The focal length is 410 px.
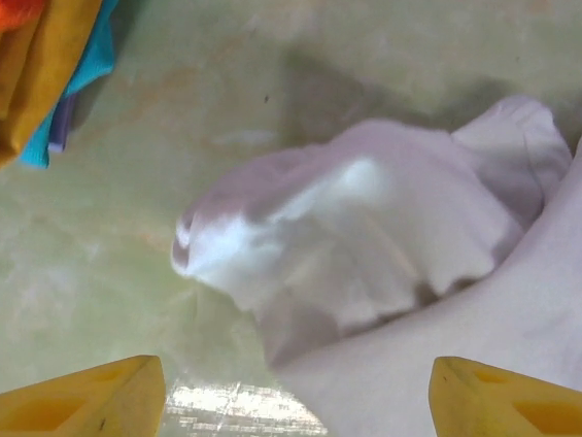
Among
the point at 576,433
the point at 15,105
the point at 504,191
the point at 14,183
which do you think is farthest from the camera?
the point at 504,191

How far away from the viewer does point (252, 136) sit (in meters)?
0.190

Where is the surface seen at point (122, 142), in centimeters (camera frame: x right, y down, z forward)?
(-7.5, -3.3, 17.9)

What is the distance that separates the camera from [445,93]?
0.208 meters

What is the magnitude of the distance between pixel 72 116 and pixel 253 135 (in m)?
0.079

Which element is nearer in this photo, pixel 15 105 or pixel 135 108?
pixel 15 105

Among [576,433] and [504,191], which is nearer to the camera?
[576,433]

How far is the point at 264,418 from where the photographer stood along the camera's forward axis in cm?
19.4

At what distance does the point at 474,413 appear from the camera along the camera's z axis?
2.85 inches

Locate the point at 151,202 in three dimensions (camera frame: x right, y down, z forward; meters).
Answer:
(-0.063, -0.007, 0.182)

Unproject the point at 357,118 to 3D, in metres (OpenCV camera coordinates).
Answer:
(0.033, -0.049, 0.199)

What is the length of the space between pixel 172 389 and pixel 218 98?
0.136 m

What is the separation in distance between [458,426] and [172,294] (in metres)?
0.138

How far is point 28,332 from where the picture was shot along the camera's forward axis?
17.4cm

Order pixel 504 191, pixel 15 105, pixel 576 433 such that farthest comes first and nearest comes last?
pixel 504 191 > pixel 15 105 > pixel 576 433

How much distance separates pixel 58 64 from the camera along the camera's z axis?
13.6 centimetres

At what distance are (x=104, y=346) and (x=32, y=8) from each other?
0.442ft

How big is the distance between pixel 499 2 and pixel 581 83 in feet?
0.215

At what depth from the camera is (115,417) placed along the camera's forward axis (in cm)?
7.1

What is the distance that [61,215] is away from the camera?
0.574 ft

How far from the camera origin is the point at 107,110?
17.8 cm

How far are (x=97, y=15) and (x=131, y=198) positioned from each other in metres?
0.073

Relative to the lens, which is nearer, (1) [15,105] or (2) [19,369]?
(1) [15,105]
